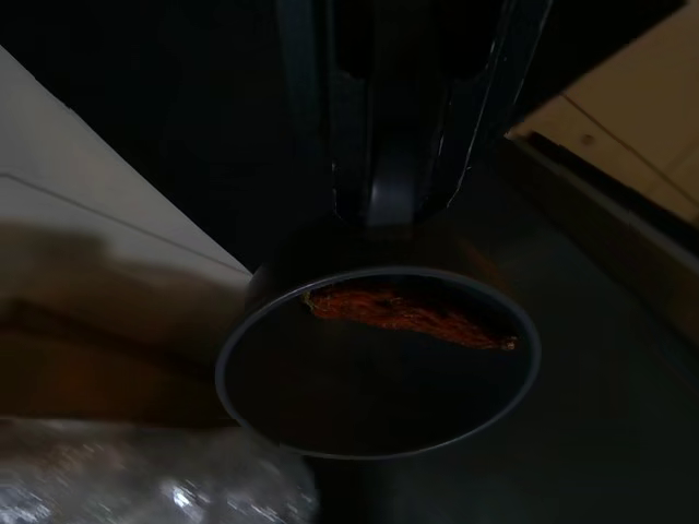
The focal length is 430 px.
<question>Now find how far the surface at x=24, y=317 is from the surface at x=365, y=209. Report lengths in meters.</question>
<answer>0.95 meters.</answer>
<question>If you measured straight from the surface at x=399, y=450 to the surface at x=127, y=191 with a ruler, what would you get? Report lengths in meters.</question>
<answer>0.70 meters.</answer>
<question>Depth check: which is nearer the camera, the surface at x=365, y=209 or the surface at x=24, y=317?</question>
<answer>The surface at x=365, y=209.</answer>
<question>Please compare the surface at x=104, y=297 and the surface at x=45, y=105 and say which is nearer to the camera.</question>
<answer>The surface at x=45, y=105.</answer>
<question>How much distance separates the camera from the surface at x=127, y=191? Report lengths in meters.</question>
<answer>0.72 meters.</answer>
<question>What distance is the surface at x=399, y=450 from the camera at? Report lengths in meters.</question>
<answer>0.17 meters.</answer>
<question>From the camera's point of view, is the surface at x=135, y=465 more than 1 meter away? Reply YES or NO.</question>
<answer>NO.</answer>
